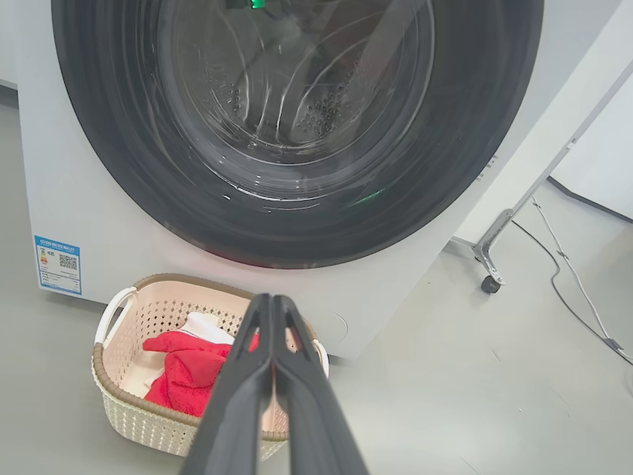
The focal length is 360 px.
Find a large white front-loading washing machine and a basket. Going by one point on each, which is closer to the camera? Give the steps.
Large white front-loading washing machine: pixel (265, 123), depth ≈ 45.3 cm
Basket: pixel (154, 305), depth ≈ 53.1 cm
Compare the depths: 45.3 < 53.1
Closer to the camera: large white front-loading washing machine
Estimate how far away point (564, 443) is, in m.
0.74
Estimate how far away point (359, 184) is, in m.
0.44
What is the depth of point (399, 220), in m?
0.43
